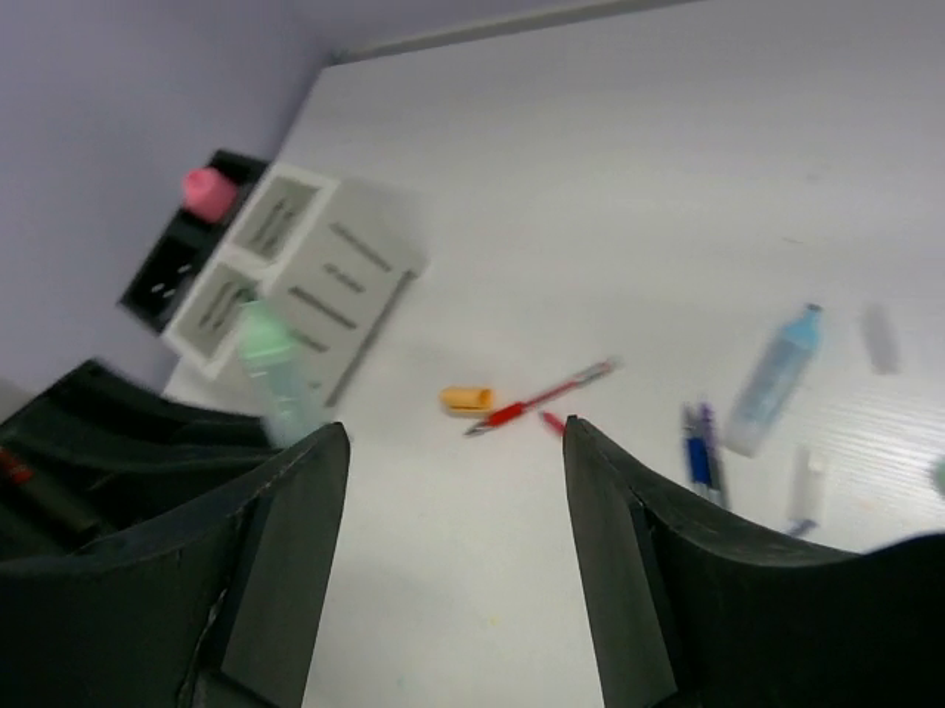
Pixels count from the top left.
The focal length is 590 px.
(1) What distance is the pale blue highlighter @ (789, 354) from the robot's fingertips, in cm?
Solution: ~29.5cm
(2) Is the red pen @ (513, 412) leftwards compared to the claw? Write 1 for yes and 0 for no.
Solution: 0
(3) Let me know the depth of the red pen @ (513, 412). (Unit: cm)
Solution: ~44.7cm
